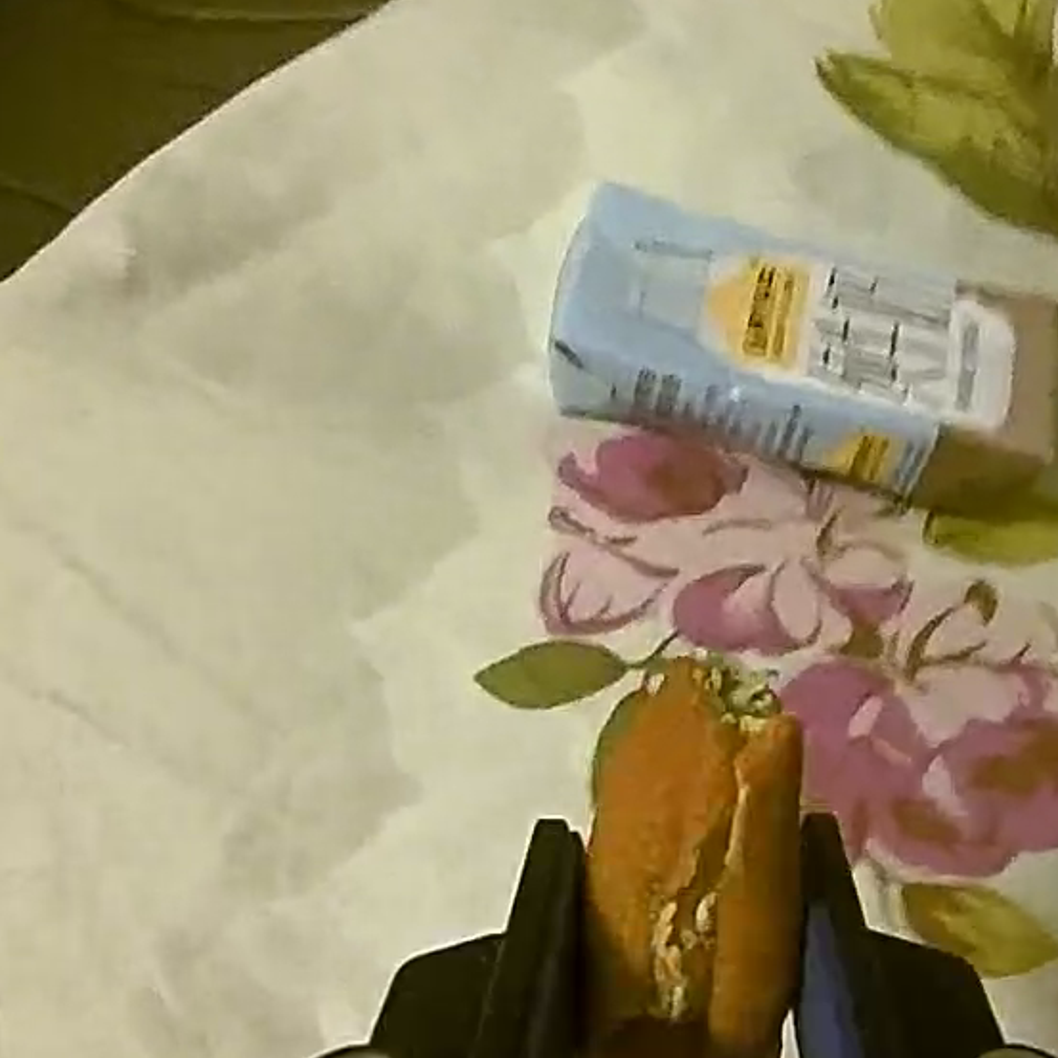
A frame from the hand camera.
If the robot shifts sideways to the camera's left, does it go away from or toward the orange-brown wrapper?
away from
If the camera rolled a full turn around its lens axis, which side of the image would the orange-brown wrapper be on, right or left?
right
